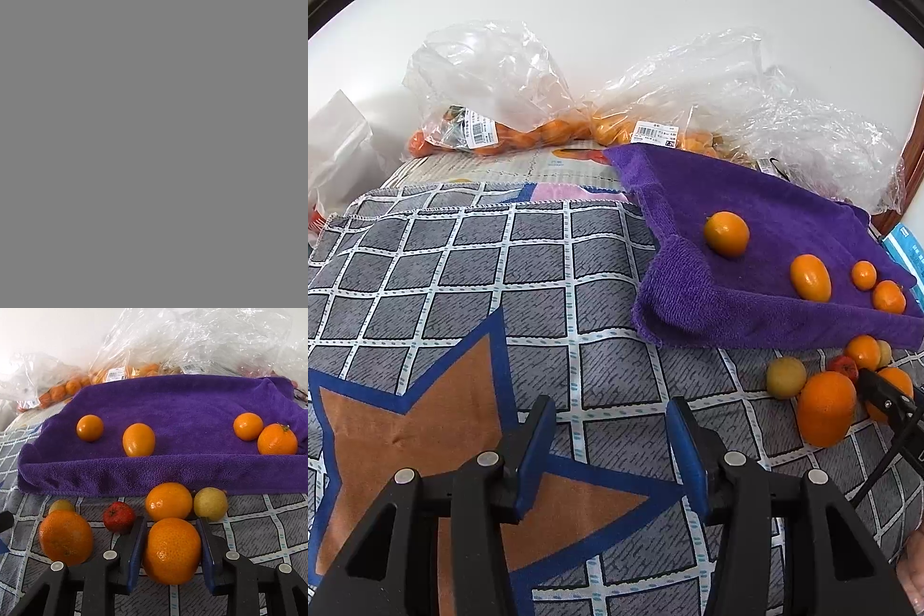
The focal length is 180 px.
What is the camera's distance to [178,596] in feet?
0.286

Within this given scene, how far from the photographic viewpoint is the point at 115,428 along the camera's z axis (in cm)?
22.7

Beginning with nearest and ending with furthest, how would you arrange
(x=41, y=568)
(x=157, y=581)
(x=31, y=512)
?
(x=157, y=581) → (x=41, y=568) → (x=31, y=512)

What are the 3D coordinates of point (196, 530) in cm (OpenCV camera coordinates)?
(2.5, 4.0, 9.6)

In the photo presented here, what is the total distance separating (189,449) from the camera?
17.9 cm

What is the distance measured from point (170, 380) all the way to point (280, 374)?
26.7 cm

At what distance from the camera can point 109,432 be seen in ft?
0.726

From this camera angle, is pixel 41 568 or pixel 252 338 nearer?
pixel 41 568

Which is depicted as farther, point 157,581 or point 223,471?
point 223,471

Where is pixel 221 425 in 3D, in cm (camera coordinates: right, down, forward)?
(8.1, -4.6, 20.4)

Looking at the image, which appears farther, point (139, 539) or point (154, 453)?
point (154, 453)

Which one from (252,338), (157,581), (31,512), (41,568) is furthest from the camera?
(252,338)

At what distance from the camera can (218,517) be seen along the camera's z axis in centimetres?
11.5

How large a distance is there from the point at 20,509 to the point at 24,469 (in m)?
0.050

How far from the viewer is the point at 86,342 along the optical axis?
1.242ft

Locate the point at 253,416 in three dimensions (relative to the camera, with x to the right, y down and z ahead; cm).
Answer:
(10.6, -5.2, 16.7)

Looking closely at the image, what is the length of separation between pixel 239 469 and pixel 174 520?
6.4 cm

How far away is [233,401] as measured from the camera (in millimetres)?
244

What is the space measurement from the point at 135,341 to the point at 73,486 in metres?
0.337

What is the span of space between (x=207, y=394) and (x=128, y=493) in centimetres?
21.3

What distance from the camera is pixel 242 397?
0.254 meters

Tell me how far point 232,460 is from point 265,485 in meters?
0.042

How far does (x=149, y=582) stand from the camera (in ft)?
0.317
